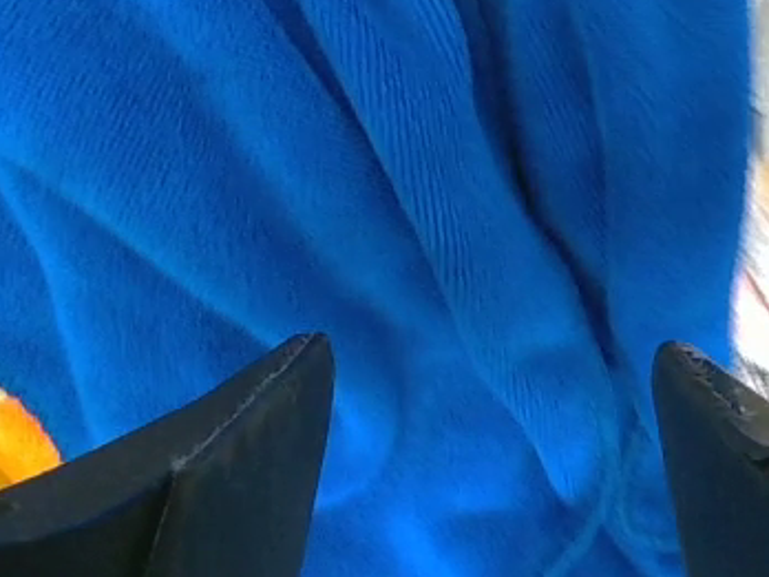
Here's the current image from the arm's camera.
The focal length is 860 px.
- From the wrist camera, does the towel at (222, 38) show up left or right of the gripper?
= left
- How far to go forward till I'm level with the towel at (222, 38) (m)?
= 0.038
